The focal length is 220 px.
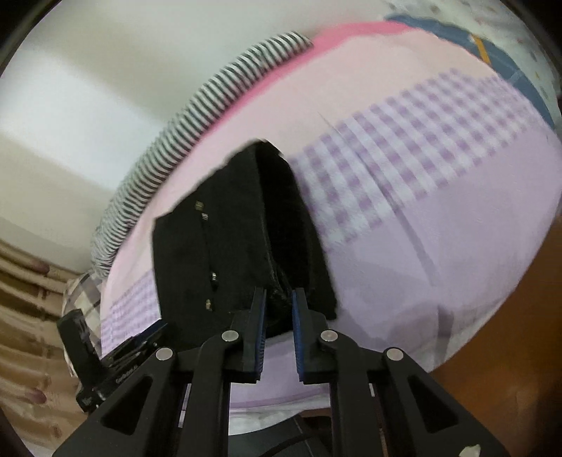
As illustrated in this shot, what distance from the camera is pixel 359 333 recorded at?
0.495 ft

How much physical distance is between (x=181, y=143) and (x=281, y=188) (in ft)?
1.224

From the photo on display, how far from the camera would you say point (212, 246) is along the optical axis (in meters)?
0.206

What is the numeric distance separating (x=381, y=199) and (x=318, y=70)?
0.298 meters

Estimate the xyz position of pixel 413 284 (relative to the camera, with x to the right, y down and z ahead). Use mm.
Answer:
(101, 35, 140)

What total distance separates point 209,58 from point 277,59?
198 millimetres

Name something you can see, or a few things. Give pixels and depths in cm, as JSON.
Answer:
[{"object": "pants", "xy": [218, 246], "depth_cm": 19.8}]

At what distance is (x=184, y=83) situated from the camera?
1.432 ft

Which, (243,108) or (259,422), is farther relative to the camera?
(243,108)

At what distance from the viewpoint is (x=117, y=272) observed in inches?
21.15

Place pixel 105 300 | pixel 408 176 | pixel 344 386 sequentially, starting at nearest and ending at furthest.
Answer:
pixel 344 386
pixel 408 176
pixel 105 300

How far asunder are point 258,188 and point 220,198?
0.055m

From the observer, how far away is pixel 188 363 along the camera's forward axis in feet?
0.220

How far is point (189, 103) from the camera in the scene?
40.6 cm

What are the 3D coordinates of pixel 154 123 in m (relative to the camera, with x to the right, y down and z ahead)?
(-0.370, -0.340, 0.495)

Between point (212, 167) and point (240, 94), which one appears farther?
point (240, 94)

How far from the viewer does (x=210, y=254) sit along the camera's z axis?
20.7 cm

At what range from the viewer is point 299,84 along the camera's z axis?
1.029ft
